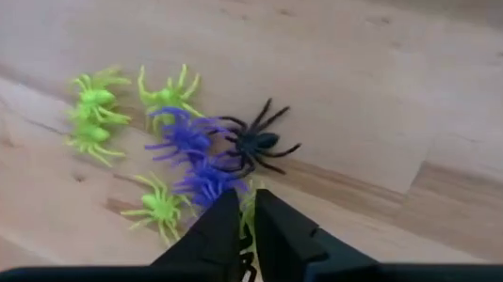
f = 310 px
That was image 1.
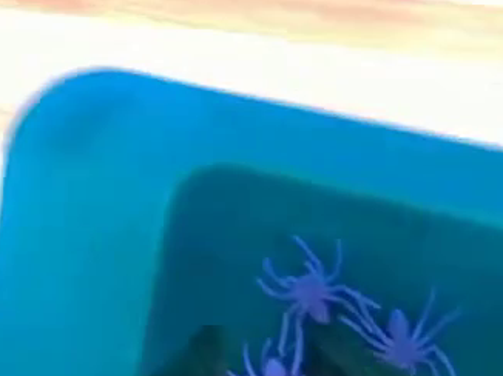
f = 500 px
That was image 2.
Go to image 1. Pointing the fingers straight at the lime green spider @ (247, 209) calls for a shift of 0.0 in left and 0.3 in down.
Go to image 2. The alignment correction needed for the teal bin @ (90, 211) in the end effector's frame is 2.0 in left and 0.6 in up.
